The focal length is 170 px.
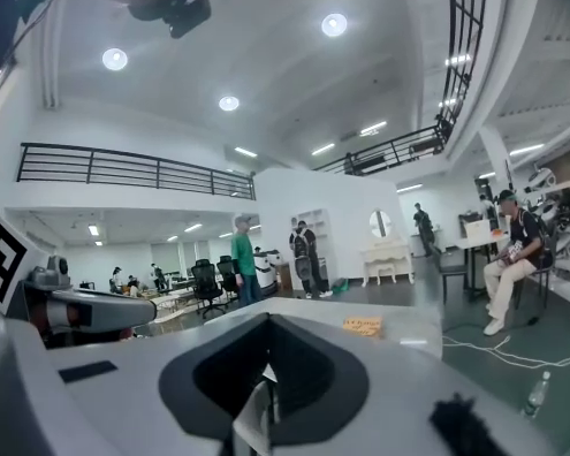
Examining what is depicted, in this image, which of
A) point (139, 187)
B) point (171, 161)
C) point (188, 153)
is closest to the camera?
point (139, 187)

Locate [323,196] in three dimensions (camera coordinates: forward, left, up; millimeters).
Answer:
(4021, -902, 747)

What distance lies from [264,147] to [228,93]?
7.987 feet

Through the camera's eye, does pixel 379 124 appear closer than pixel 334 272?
No

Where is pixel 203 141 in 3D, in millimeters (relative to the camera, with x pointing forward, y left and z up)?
(4561, 2439, 2649)

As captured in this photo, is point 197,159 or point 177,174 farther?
point 197,159

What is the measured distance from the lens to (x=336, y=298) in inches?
116.91

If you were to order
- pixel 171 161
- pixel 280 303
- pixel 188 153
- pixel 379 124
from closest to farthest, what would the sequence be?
pixel 280 303 < pixel 171 161 < pixel 188 153 < pixel 379 124

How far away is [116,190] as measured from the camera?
2334 mm

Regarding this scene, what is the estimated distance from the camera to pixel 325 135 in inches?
248.90

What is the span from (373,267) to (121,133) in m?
6.438

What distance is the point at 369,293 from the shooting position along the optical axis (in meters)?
2.888

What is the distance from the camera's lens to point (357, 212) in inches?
141.92

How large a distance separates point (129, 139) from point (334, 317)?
16.697 feet

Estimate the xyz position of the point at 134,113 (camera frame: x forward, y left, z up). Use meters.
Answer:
(3.007, 3.810, 2.980)

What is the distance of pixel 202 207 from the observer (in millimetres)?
3718

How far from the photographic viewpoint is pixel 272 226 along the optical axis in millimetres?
4801

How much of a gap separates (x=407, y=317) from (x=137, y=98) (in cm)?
593.6

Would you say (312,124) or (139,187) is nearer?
(139,187)

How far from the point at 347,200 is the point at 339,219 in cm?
44.7

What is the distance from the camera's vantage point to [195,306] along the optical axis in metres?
3.208

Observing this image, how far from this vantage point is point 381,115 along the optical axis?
16.685 feet

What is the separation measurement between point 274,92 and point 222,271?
4943 millimetres
